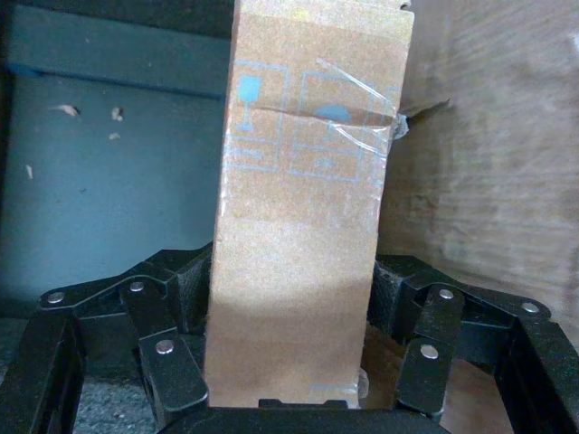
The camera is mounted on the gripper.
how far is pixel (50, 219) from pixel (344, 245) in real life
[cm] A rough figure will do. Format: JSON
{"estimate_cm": 24}
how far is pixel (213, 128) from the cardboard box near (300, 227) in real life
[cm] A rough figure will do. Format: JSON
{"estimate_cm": 19}
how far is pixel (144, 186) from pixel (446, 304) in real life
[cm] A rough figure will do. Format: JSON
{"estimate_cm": 24}
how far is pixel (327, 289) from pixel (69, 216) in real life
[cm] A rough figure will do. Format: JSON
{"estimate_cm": 23}
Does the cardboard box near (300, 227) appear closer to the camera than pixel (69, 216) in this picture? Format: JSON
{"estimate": true}
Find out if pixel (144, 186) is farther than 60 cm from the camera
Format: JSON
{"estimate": false}
